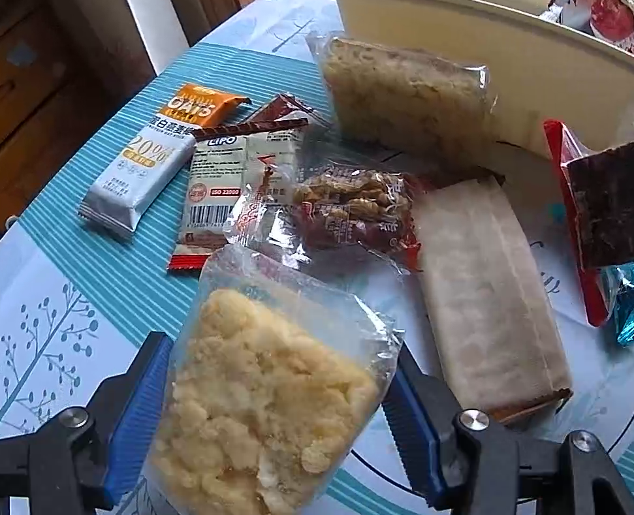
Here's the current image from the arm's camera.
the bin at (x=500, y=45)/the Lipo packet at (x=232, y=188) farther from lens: the Lipo packet
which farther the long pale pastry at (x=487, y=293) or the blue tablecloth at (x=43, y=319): the blue tablecloth
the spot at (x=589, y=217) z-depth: 12 cm
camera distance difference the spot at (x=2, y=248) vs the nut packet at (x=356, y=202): 6 cm
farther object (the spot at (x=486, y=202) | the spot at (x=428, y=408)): the spot at (x=486, y=202)
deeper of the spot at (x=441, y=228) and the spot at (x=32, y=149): the spot at (x=32, y=149)
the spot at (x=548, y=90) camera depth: 17 cm
